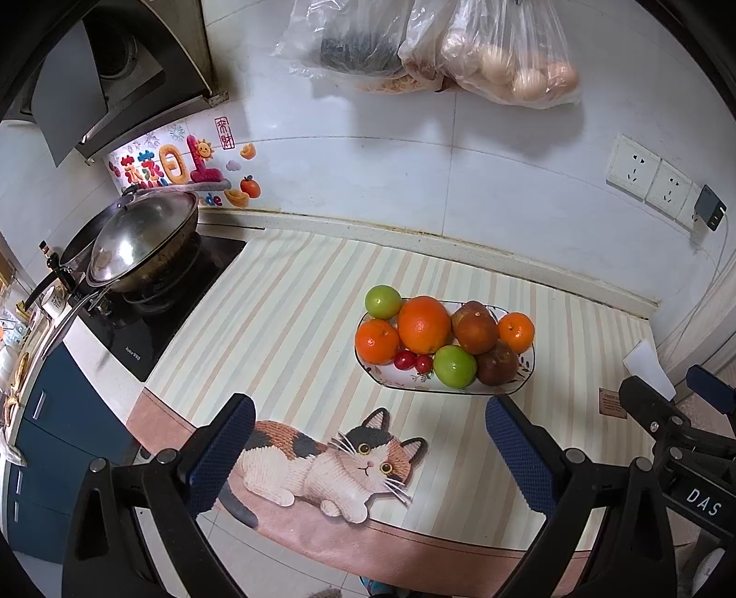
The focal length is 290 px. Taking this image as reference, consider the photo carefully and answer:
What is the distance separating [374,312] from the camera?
0.400 meters

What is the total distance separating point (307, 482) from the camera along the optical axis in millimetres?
305

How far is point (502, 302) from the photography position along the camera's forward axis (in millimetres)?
477

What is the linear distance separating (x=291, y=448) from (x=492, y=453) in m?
0.273

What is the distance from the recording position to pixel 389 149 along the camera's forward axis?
433 millimetres

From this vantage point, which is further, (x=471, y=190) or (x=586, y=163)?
(x=471, y=190)

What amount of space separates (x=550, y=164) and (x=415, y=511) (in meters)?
0.528

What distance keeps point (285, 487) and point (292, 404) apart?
122 millimetres

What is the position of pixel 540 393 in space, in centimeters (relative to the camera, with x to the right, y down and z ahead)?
(26.5, 14.1, 36.0)

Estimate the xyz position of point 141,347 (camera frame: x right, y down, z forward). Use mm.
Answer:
(-472, 95, 448)

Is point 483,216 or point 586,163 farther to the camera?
point 483,216

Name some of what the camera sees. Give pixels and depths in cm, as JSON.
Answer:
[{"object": "white patterned plate", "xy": [395, 379], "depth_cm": 38.2}]

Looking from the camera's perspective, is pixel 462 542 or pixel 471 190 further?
pixel 471 190

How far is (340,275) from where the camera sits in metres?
0.542

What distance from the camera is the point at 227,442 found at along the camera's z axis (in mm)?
78

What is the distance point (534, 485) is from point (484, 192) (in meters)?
0.463

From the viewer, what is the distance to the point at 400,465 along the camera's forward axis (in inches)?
12.48

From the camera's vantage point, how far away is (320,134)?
1.467 feet
